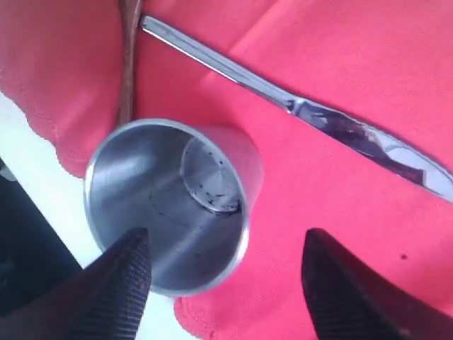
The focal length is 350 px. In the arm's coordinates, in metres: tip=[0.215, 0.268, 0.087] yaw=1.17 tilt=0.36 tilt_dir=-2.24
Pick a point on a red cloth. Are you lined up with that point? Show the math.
Red cloth: at (375, 59)
Going straight down, the gripper lands at: (244, 230)
Gap right in the picture ≈ 0.045 m
Gap up in the picture ≈ 0.067 m
Picture right, in the arm's axes = (cos(yaw), sin(yaw)) = (cos(1.17), sin(1.17)) = (0.390, 0.921)
Picture up, in the arm's axes = (-sin(yaw), cos(yaw)) = (-0.921, 0.390)
Move = gap right × picture right + gap up × picture up = 0.045 × (0.390, 0.921) + 0.067 × (-0.921, 0.390) = (-0.044, 0.068) m
Goal = tip + move = (0.215, 0.268) + (-0.044, 0.068) = (0.171, 0.336) m
Distance to move = √((-0.044)² + 0.068²) = 0.081 m
Lined up (within 0.02 m)? 0.081 ≥ 0.02, so no
